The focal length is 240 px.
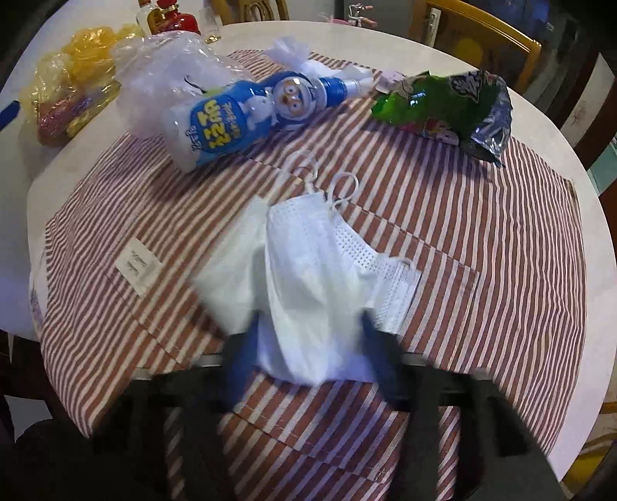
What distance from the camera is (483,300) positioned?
0.122m

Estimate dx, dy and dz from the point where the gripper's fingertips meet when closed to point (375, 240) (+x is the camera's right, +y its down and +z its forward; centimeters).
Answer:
(3.7, -4.5, 0.9)

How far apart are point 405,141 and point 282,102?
107 millimetres

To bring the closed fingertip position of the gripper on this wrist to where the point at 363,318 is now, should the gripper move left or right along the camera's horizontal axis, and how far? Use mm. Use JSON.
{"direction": "right", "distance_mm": 23}

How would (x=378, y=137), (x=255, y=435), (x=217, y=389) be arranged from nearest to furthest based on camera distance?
1. (x=217, y=389)
2. (x=255, y=435)
3. (x=378, y=137)

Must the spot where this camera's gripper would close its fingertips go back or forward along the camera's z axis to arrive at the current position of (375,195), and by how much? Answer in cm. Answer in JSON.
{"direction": "forward", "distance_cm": 2.3}

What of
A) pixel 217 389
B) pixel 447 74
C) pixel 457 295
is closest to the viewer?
pixel 217 389

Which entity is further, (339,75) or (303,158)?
(339,75)

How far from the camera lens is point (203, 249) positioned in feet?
0.456

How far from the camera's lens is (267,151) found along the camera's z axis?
0.171 meters

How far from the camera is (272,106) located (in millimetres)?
151

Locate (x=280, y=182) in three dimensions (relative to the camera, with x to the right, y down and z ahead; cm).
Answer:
(-2.2, -5.0, 15.8)

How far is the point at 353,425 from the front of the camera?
0.323 feet

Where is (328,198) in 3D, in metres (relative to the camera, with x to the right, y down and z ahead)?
(0.011, -0.036, 0.151)

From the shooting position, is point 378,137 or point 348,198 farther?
point 378,137

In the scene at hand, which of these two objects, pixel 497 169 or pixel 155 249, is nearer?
pixel 155 249

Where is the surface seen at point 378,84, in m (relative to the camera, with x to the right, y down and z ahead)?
(0.073, -0.188, 0.204)

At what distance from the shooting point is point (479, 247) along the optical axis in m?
0.136

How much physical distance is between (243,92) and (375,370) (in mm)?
187

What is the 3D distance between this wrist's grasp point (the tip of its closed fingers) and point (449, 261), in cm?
9.2

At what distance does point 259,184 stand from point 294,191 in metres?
0.026

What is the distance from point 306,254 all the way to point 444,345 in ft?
0.309

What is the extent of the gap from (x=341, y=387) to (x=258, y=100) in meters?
0.191

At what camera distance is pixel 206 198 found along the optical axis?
0.507 feet

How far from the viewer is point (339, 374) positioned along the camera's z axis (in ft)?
0.347

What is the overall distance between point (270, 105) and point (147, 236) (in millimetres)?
134

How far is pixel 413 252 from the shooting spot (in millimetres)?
135
